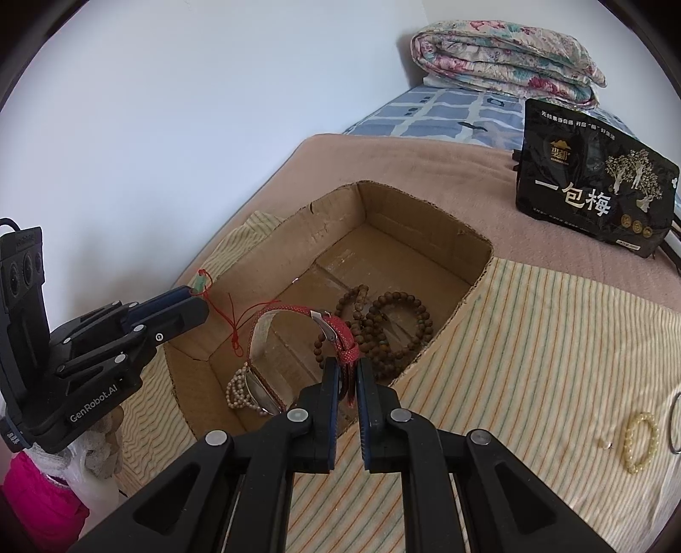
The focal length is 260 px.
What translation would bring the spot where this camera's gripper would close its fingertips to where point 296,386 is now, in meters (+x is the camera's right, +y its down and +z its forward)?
(-0.041, 0.041, 0.084)

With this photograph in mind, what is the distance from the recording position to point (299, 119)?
46.8 cm

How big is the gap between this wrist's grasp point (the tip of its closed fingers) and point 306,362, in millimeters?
103

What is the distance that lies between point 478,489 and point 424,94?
1.029 meters

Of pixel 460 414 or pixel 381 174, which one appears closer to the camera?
pixel 460 414

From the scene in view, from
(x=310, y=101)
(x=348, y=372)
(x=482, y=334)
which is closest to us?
(x=348, y=372)

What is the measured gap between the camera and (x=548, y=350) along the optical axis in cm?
17.0

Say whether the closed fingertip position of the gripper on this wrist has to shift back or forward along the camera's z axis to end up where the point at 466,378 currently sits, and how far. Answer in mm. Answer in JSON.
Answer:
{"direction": "forward", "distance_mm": 54}

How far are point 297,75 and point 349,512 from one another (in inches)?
27.39

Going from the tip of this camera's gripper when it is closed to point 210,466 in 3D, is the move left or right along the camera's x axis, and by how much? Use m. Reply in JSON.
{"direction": "left", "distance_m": 0.036}

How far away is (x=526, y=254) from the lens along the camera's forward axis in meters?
0.231

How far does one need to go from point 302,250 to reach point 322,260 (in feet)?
0.080

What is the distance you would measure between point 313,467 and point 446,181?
37.8 centimetres

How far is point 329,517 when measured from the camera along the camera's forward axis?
14.8cm

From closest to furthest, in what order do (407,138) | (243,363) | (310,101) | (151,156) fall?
(243,363) → (151,156) → (407,138) → (310,101)

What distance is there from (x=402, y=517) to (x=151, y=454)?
28.0 cm

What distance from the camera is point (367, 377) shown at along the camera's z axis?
0.102 meters

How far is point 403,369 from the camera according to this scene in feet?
0.644

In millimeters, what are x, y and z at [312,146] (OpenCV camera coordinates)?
(-63, -309, 477)

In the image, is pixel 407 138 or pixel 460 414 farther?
pixel 407 138

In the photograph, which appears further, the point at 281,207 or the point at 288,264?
the point at 281,207

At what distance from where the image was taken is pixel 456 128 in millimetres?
448

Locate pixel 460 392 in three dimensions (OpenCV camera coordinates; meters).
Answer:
(0.091, 0.076, 0.179)

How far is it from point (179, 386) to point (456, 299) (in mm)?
252

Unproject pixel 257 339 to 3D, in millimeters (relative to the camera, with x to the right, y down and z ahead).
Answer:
(-49, 25, 143)

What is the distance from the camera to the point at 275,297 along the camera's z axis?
27.5 cm

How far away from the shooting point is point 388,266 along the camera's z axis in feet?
0.850
